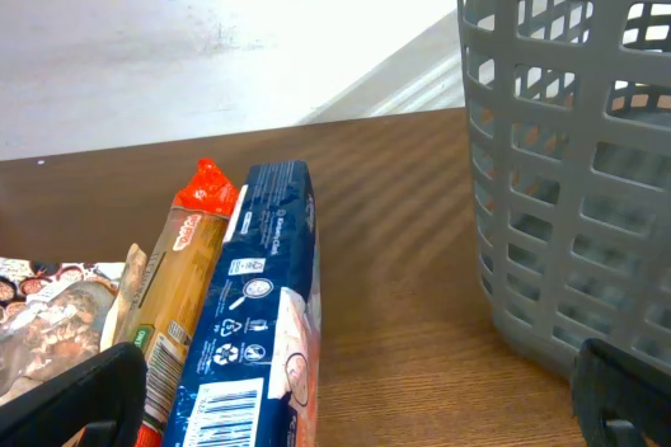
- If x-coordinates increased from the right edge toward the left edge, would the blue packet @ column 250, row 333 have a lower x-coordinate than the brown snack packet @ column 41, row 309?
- Yes
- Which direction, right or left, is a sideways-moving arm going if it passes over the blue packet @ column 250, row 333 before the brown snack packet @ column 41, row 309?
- Left
